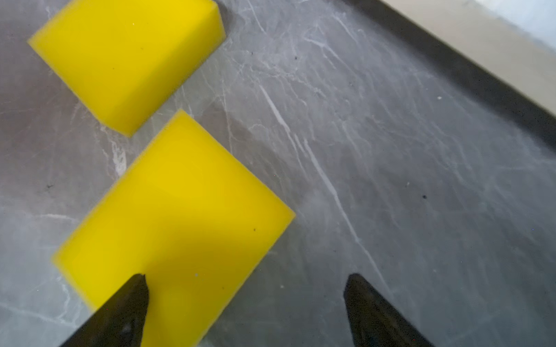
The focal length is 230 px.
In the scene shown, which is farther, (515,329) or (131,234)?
(515,329)

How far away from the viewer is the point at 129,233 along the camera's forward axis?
0.095 m

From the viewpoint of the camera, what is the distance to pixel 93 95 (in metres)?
0.106

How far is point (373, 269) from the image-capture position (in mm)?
129

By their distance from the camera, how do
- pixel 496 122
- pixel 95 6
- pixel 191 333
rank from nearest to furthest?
pixel 191 333 → pixel 95 6 → pixel 496 122

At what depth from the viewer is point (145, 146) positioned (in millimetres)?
131

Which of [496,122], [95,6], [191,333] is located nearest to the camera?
[191,333]

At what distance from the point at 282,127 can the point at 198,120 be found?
5.1 cm

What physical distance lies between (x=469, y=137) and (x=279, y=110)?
106mm

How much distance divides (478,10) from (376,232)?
95mm

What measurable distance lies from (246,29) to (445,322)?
0.185 meters

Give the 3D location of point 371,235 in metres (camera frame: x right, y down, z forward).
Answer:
(0.048, 0.030, 0.132)

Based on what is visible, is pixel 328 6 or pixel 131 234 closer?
pixel 131 234

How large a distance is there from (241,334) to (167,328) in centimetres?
4.4

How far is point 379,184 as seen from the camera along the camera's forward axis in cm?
13.5

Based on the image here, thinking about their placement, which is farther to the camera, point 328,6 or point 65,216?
point 328,6

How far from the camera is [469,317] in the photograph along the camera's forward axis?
0.129 m

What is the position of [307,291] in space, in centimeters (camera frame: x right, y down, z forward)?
(1.4, 5.5, 12.6)

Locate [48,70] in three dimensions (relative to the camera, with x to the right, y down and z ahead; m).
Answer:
(-0.154, -0.065, 0.133)

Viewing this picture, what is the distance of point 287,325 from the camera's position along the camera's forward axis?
0.123 m

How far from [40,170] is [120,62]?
8.3 cm

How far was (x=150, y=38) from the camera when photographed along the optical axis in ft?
0.366

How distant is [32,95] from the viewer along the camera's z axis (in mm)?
130
